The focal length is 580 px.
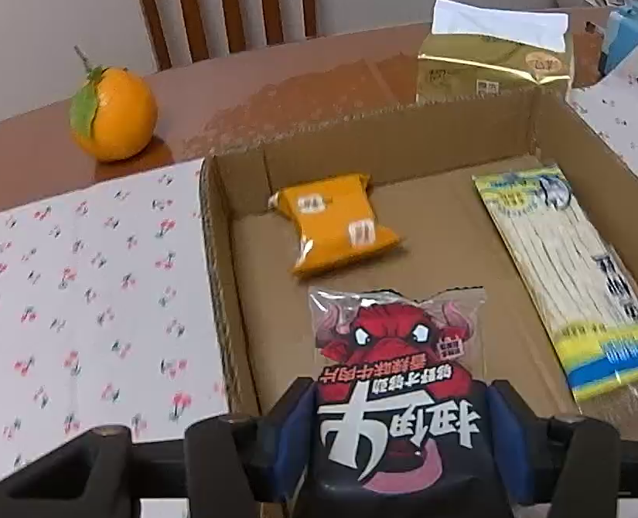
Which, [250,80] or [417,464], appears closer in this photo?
[417,464]

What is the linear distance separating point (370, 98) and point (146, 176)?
0.215 m

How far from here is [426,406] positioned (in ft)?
0.426

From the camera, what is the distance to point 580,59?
1.769 ft

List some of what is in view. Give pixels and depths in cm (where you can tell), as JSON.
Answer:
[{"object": "red-and-black bull-print snack bag", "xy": [396, 355], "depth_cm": 14.2}, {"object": "brown table", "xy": [288, 84], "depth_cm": 54.8}, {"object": "shallow open cardboard box", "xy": [226, 277]}, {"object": "small orange wrapped snack", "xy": [338, 227], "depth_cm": 34.9}, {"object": "white cherry-print cloth", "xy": [48, 293], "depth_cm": 39.4}]

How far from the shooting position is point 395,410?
131 mm

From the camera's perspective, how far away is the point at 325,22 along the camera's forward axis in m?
1.252

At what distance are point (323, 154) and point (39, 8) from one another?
3.379 feet

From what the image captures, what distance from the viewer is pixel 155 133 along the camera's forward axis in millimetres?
517

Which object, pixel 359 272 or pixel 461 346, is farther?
pixel 359 272

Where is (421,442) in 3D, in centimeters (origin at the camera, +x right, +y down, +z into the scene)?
(2.2, 4.1, 12.3)

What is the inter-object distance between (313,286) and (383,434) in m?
0.232

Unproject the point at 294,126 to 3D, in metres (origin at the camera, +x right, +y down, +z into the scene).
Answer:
(-0.023, -0.117, 0.501)

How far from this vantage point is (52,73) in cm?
118.2

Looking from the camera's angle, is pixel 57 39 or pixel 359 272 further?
pixel 57 39

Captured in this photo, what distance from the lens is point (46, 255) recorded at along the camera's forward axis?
16.56 inches

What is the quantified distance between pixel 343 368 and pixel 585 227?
26.3cm

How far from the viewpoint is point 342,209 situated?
1.179 ft
